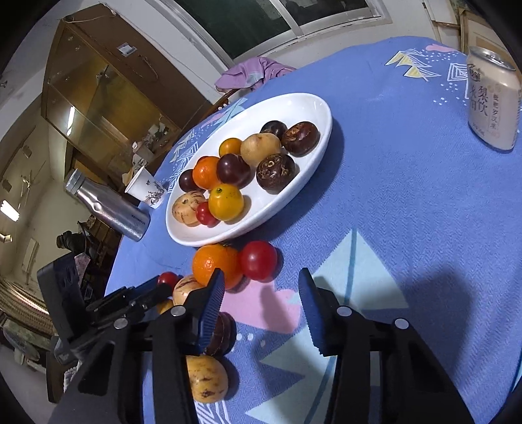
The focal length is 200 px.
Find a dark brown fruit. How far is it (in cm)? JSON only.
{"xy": [299, 139], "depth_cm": 18.8}
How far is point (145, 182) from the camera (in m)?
0.37
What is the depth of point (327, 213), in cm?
16.3
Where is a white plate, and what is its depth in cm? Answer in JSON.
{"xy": [294, 108], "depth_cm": 24.5}
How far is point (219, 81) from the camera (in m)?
0.91
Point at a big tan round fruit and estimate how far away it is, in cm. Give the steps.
Location: (263, 144)
Opposite edges: (242, 158), (276, 136)
Size in pixels = √((276 - 242)² + (158 - 136)²) = 40 px
Real size ≈ 4.3 cm
Distance from the camera = focal length · real size / size in pixels = 200 · 4.3 / 40 = 21.5 cm
